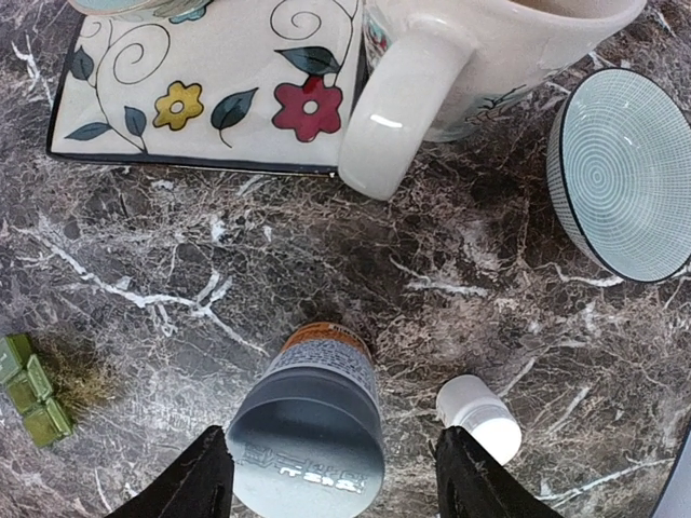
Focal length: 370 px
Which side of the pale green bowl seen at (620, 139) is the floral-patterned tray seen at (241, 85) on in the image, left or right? Left.
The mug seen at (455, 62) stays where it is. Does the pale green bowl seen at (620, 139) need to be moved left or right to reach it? Left.
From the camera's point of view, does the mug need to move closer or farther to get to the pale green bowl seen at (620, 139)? Farther.
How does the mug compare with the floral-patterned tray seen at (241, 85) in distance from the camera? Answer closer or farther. Closer.
